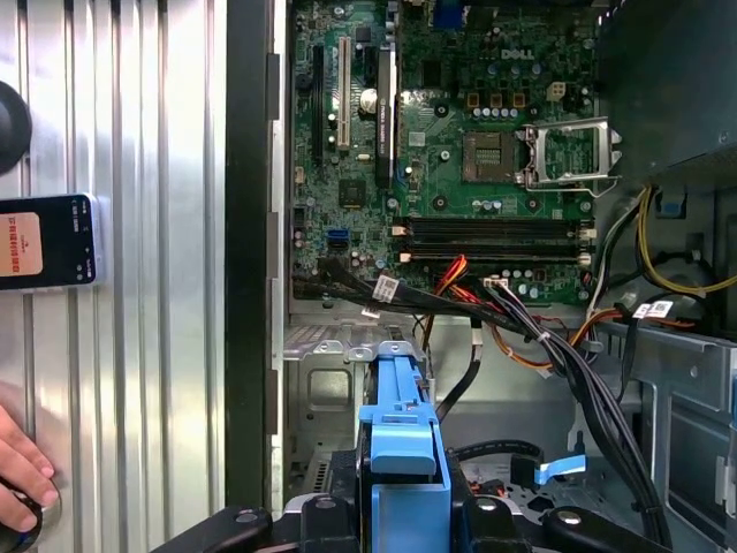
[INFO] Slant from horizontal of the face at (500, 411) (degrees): 0
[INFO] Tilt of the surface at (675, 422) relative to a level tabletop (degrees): 89
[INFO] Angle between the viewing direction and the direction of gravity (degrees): 1
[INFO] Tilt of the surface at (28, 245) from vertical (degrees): 89
